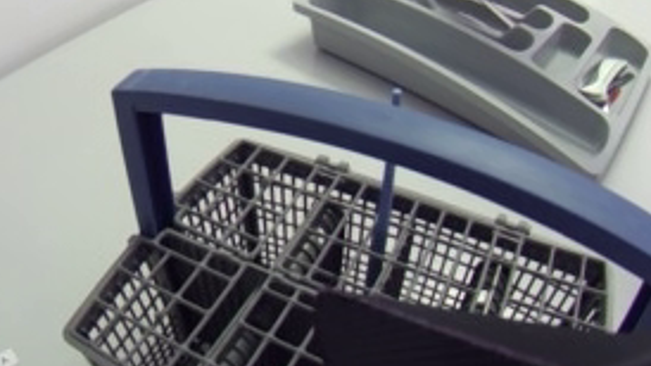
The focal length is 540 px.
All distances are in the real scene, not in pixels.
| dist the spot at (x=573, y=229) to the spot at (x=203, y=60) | 20.1 inches |
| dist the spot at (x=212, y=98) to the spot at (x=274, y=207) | 4.5 inches |
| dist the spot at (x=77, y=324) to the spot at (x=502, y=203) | 7.0 inches |
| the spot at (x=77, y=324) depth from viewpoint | 8.3 inches |
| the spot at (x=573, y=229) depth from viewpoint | 5.3 inches |
